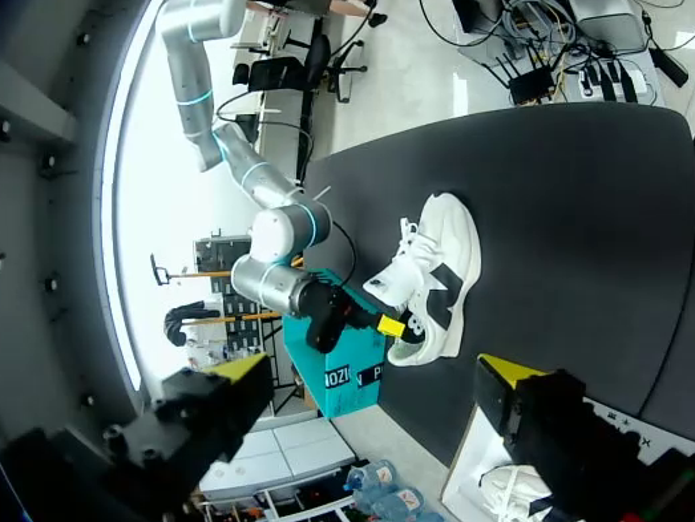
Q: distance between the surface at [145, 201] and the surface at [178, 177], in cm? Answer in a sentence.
Going straight from the surface at [145, 201] to the surface at [178, 177] covers 50.1 cm.
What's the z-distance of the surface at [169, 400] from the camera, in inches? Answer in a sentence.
The surface at [169, 400] lies at roughly 2.4 in from the camera.
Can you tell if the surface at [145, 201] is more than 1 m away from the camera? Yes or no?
yes
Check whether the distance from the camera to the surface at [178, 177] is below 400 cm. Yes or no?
yes
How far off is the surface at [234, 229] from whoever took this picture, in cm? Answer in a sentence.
From where the picture was taken, the surface at [234, 229] is about 313.0 cm away.
